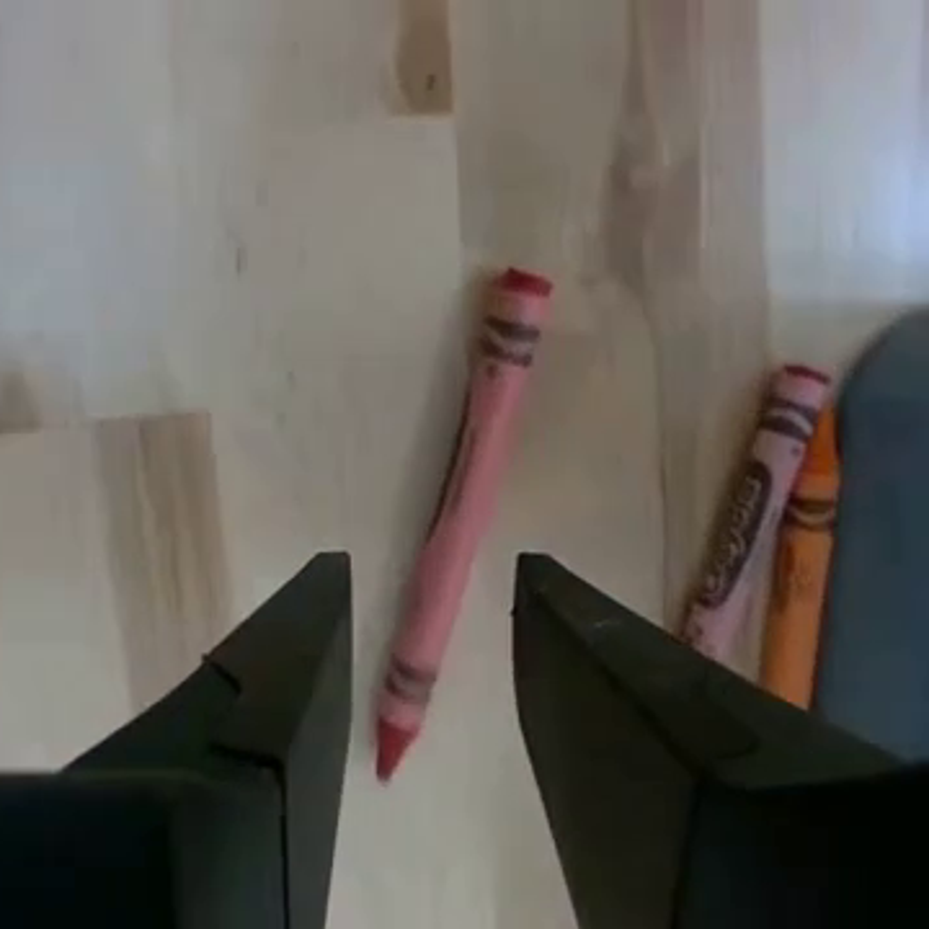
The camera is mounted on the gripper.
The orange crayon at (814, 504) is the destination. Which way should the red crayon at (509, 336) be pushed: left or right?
right
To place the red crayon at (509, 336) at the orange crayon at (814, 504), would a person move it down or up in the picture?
down
